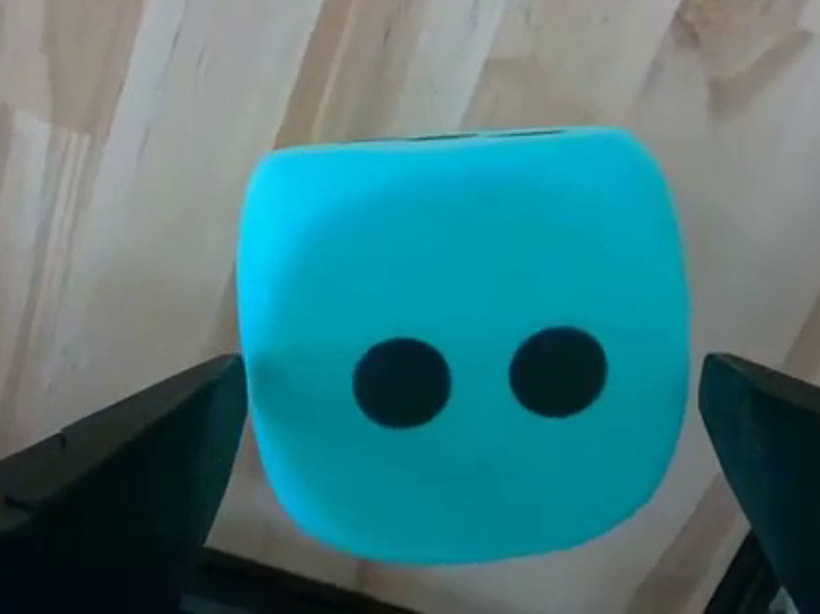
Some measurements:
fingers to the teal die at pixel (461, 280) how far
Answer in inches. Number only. 0.8
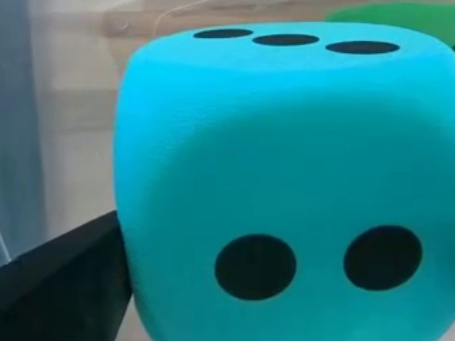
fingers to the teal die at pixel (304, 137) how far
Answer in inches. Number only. 1.5
